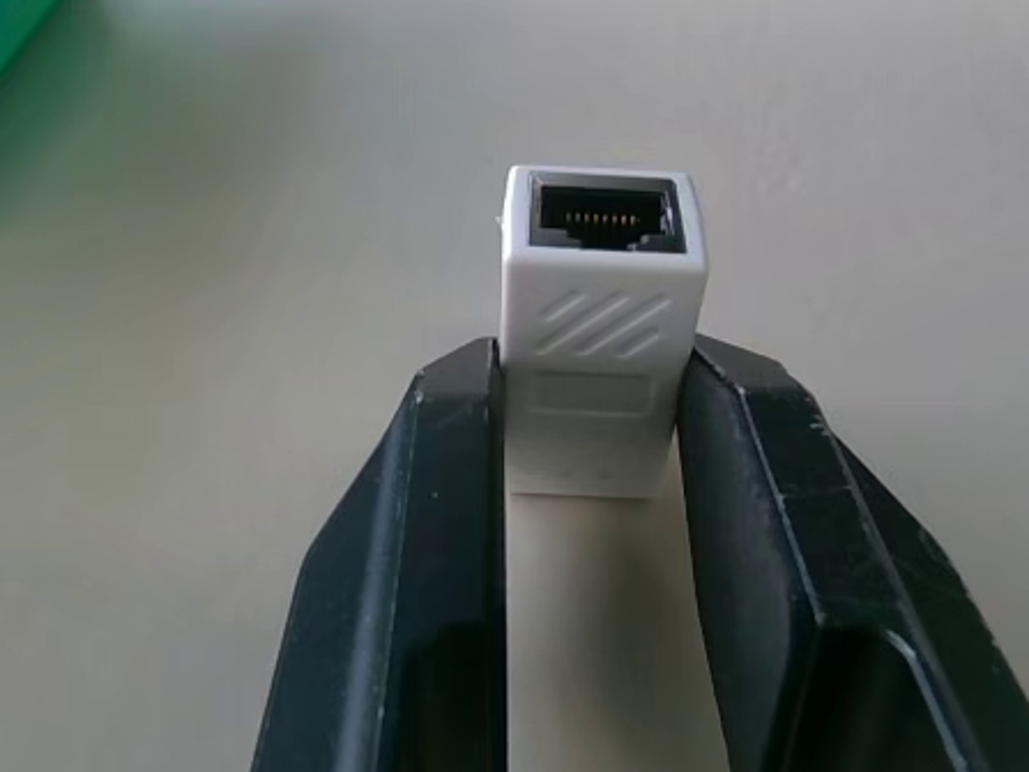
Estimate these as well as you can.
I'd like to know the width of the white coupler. 0.8 inches.
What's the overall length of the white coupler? 1.5 inches.
